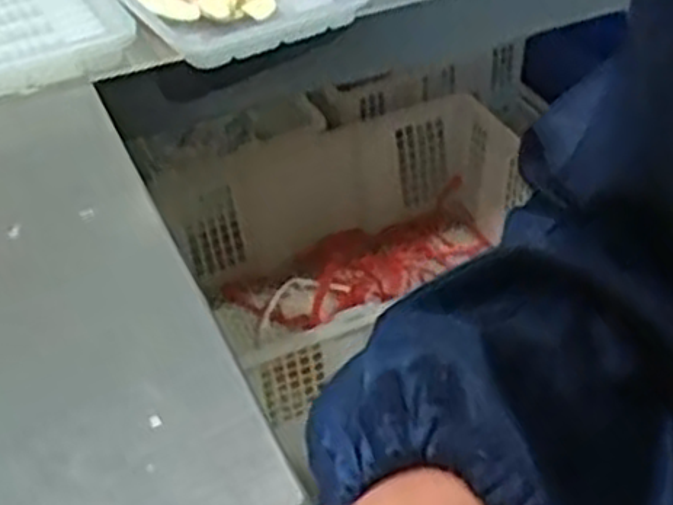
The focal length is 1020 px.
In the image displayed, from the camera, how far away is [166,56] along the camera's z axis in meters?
0.626

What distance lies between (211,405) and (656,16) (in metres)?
0.219

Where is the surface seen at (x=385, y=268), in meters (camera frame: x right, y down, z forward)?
(0.065, 0.021, 1.336)

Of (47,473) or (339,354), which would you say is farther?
(339,354)

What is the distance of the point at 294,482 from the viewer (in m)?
0.369

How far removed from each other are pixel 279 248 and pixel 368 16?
728mm

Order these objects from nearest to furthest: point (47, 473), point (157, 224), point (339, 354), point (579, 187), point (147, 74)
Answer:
point (579, 187)
point (47, 473)
point (157, 224)
point (147, 74)
point (339, 354)

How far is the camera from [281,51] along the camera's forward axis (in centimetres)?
63.9

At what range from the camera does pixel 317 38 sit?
25.63 inches

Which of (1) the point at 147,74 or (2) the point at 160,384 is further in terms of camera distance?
(1) the point at 147,74

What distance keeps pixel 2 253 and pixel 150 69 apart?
0.188 meters

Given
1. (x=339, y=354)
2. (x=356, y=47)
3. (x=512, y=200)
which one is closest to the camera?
(x=356, y=47)

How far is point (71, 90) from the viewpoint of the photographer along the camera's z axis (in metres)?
0.599

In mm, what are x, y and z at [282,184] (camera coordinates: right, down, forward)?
(-71, -90, 1365)

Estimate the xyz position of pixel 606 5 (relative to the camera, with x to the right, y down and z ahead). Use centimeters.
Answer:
(19.4, -17.7, 73.2)

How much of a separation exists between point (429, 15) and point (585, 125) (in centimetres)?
40.8

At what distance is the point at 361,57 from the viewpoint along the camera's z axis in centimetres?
70.5

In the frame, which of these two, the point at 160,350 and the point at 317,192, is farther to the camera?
the point at 317,192

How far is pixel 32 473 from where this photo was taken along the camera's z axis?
0.376 metres

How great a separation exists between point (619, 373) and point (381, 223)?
109.6 cm

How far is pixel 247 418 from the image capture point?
15.43 inches

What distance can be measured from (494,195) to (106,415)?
0.996 m

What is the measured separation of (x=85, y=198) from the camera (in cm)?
51.9
